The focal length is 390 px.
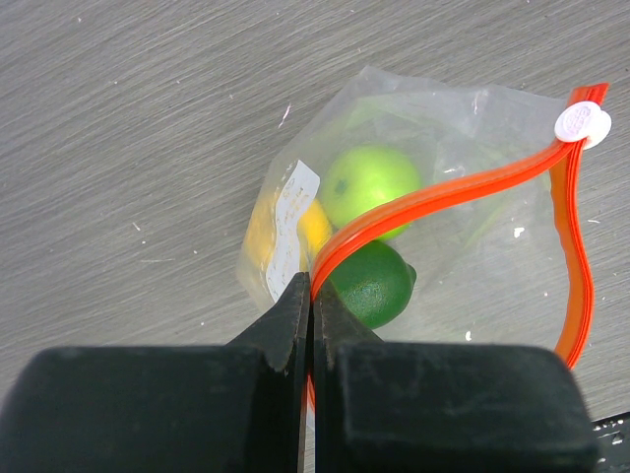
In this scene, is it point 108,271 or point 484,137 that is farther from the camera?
point 108,271

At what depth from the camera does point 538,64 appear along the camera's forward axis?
337 mm

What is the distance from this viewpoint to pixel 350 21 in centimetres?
35.2

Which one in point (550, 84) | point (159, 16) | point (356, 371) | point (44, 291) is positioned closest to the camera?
point (356, 371)

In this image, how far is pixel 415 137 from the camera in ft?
1.147

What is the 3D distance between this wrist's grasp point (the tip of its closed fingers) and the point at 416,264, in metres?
0.235

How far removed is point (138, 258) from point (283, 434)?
0.377 meters

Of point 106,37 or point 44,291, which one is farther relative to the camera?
point 44,291

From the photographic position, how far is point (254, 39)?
363 millimetres

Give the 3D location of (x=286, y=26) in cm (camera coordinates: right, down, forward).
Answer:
(-2.6, -19.8, 35.9)

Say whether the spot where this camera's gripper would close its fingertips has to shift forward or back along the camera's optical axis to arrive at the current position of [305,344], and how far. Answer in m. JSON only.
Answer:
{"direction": "back", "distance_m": 0.067}

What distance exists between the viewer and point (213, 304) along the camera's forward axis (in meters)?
0.389

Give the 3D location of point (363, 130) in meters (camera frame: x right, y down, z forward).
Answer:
(0.044, -0.098, 0.352)

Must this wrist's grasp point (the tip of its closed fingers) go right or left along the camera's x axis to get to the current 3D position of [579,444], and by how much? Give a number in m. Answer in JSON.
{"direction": "right", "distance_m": 0.023}

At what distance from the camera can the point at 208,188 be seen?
1.246 ft

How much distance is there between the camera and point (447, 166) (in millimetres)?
349

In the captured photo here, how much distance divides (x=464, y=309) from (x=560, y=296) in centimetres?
8.7

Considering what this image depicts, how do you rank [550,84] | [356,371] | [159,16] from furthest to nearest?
1. [159,16]
2. [550,84]
3. [356,371]

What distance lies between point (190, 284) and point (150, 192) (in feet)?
0.329

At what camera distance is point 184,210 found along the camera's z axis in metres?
0.384

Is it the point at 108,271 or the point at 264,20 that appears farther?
the point at 108,271

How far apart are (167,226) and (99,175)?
0.290ft

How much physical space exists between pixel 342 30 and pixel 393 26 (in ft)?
0.152

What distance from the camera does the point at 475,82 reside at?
344 millimetres

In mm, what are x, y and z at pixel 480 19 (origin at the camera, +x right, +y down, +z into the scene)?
(147, -194, 339)

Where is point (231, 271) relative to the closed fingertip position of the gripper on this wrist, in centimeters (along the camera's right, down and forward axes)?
(-8.0, 1.6, 23.4)

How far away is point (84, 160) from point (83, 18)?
0.140 metres
